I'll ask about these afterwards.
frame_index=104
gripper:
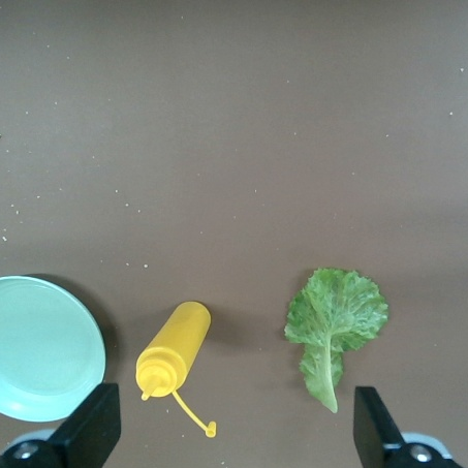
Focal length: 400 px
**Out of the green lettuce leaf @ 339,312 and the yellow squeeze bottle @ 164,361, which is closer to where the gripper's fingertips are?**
the yellow squeeze bottle

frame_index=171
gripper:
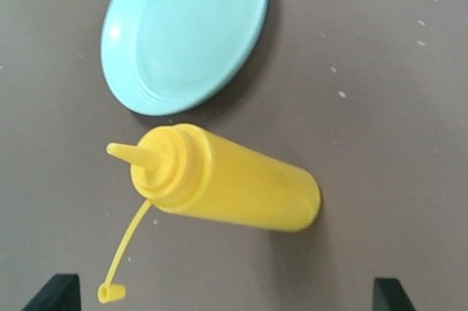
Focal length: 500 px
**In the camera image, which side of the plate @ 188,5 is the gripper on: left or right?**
right

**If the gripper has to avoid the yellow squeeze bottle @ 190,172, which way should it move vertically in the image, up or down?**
down

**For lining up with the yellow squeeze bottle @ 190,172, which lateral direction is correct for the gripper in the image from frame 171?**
left

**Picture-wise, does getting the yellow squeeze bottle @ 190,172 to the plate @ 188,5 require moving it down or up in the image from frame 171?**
up

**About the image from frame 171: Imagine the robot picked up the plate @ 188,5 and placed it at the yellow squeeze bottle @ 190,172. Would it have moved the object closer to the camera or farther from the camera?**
closer

